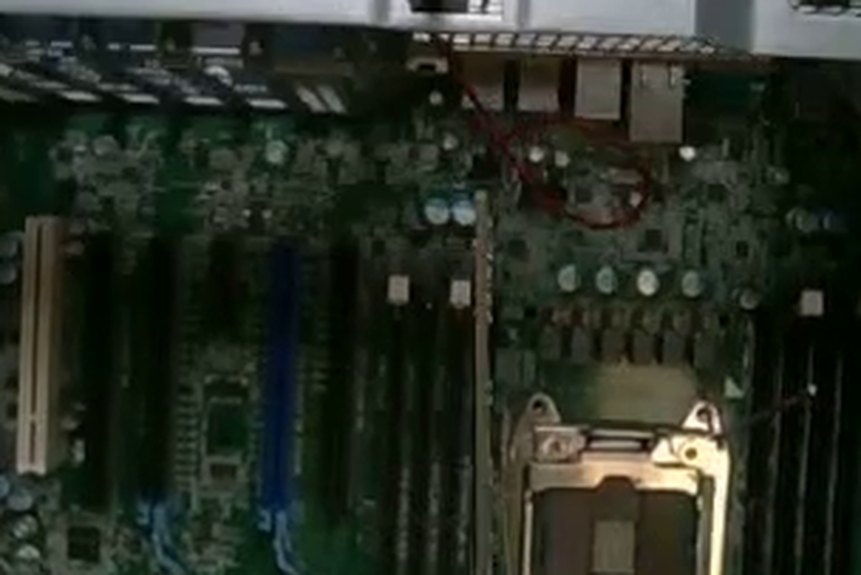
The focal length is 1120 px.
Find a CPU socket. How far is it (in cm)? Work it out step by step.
Pixel: (624, 505)
Endpoints: (522, 543), (725, 550)
Size in the image = sqrt((725 - 522)**2 + (550 - 543)**2) = 203 px
Physical size ~ 7.0 cm
Distance = focal length * physical size / size in the image = 1120 * 7.0 / 203 = 38.6 cm
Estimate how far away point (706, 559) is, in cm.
38.2
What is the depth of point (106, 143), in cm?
38.2
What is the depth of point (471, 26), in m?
0.231
